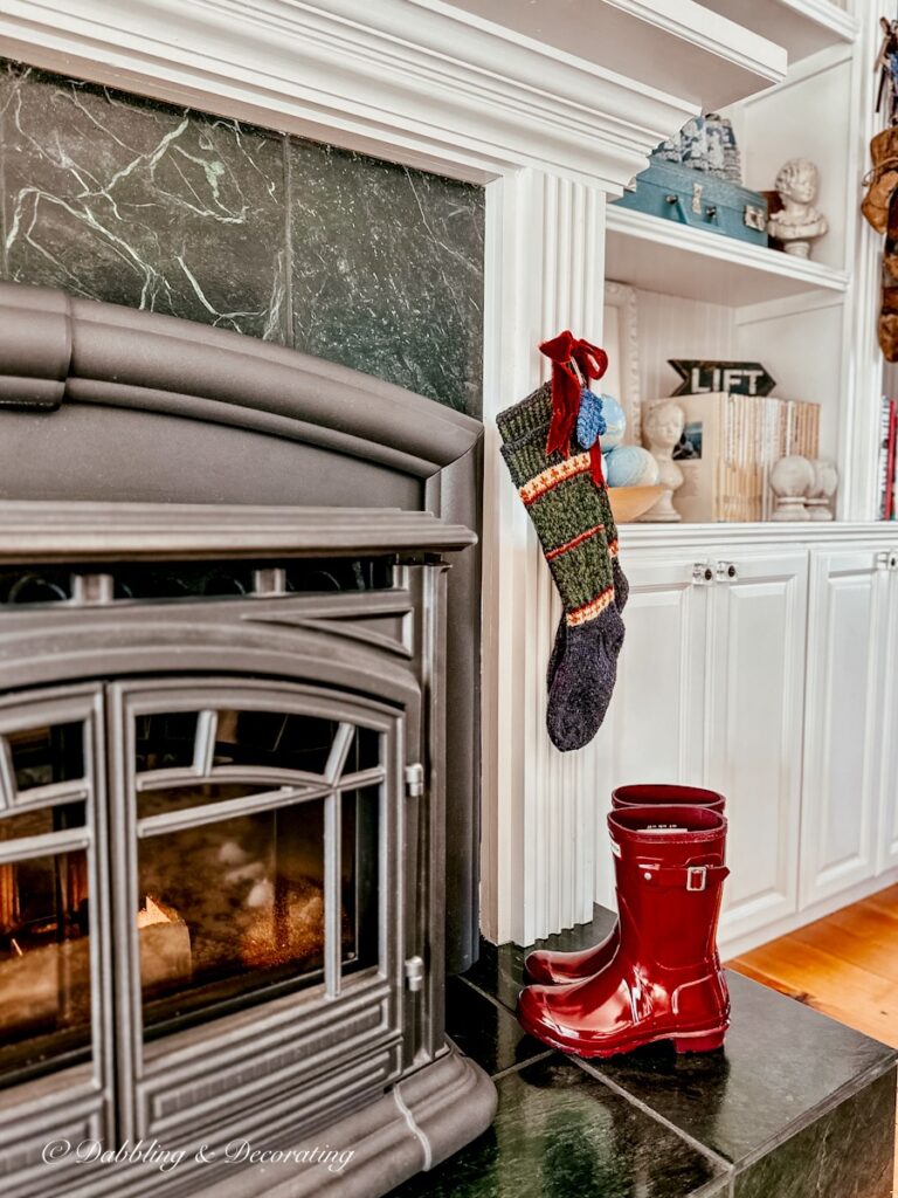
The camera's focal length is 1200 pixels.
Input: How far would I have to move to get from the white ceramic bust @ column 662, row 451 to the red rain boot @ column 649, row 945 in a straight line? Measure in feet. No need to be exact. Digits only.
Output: 3
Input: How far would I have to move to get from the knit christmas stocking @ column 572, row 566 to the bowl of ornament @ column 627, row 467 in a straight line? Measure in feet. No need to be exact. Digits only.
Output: 1
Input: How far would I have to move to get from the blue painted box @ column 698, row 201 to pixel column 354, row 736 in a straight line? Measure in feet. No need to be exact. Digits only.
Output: 4
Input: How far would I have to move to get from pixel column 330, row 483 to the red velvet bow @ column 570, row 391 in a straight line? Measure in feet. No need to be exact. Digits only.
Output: 1
